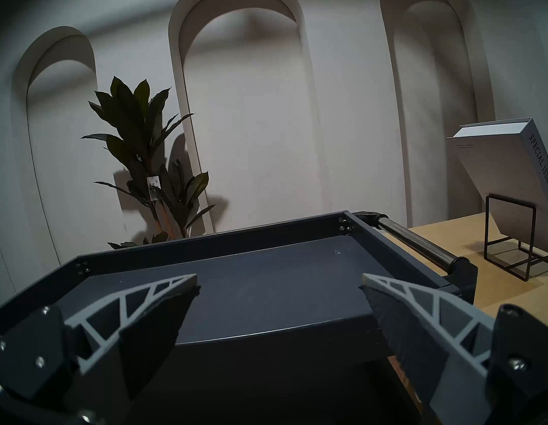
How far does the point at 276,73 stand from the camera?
60.29 inches

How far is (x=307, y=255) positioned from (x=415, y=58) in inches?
71.86

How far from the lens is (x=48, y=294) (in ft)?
1.43

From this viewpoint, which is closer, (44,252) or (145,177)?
(145,177)

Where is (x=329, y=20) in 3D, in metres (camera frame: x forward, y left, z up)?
(1.305, -0.323, 1.136)

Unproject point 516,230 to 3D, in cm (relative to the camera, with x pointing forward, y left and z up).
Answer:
(41.3, -49.4, -3.9)

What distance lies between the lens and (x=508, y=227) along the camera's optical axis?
435 millimetres

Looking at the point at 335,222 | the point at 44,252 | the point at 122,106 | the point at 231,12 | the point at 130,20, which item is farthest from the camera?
the point at 44,252

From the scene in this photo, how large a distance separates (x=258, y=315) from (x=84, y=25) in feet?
6.54

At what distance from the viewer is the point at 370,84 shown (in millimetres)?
1389

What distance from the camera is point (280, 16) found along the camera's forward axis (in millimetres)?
1455

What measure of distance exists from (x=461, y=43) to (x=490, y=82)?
40.3cm

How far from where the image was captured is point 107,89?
4.386 feet

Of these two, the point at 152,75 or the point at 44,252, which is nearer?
the point at 152,75

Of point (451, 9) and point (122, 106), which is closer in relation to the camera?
point (122, 106)

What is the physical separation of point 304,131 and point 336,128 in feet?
0.79

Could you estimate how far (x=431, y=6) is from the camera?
1449 millimetres

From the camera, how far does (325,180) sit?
60.80 inches

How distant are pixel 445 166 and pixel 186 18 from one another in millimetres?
2093

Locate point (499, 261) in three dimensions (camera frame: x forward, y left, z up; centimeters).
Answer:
(43.3, -46.7, -10.4)

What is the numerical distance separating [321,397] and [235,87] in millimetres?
1643

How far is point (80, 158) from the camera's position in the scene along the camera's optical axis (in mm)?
1583

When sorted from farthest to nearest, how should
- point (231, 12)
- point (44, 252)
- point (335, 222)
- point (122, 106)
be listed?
point (44, 252)
point (231, 12)
point (122, 106)
point (335, 222)
